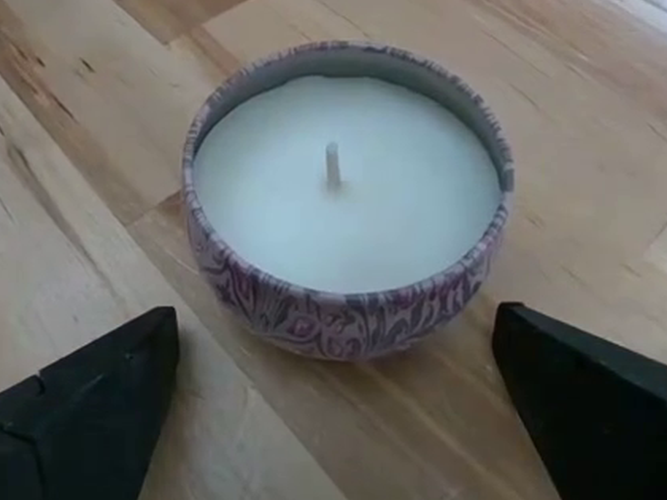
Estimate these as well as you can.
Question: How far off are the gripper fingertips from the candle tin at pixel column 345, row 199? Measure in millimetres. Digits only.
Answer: 33

